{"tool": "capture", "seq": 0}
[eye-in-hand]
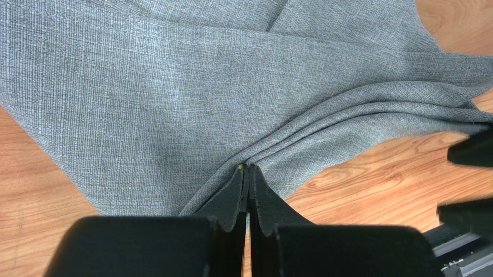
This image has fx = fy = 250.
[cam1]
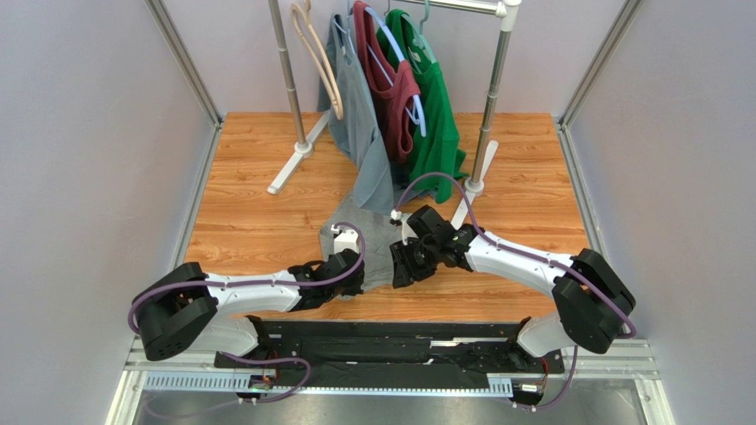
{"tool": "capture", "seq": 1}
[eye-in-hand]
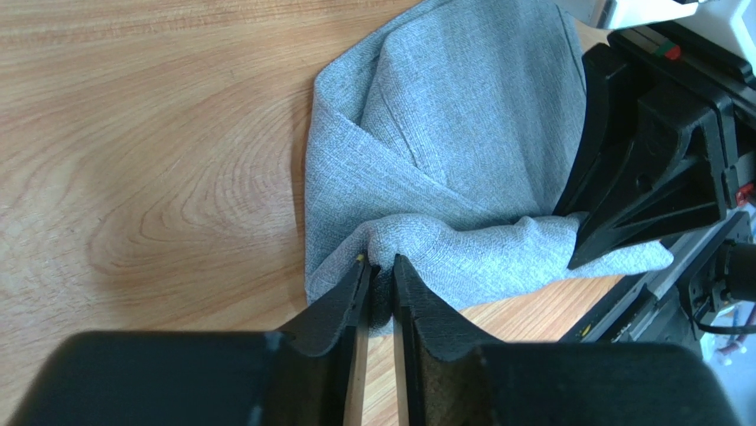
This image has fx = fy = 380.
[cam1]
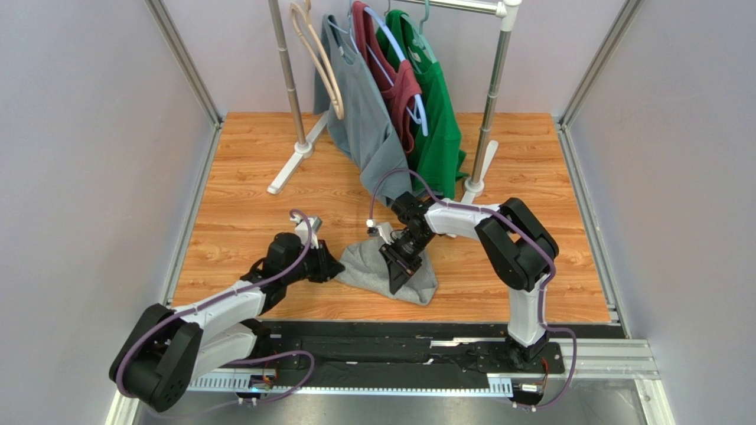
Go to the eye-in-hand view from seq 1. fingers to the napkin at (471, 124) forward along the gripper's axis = 9.2 cm
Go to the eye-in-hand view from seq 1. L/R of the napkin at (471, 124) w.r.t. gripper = right
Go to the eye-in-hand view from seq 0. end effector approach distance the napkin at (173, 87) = 2.6 cm
